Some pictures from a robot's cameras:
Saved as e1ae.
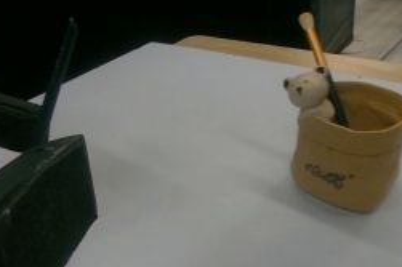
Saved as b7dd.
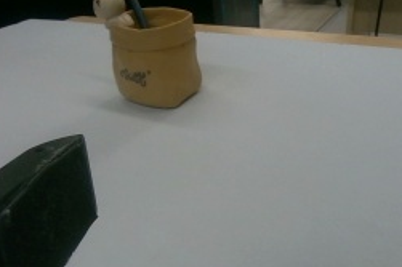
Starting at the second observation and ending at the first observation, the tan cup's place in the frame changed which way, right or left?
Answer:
right
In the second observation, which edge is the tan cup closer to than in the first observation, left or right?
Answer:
left
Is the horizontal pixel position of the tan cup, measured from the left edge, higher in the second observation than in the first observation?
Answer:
no
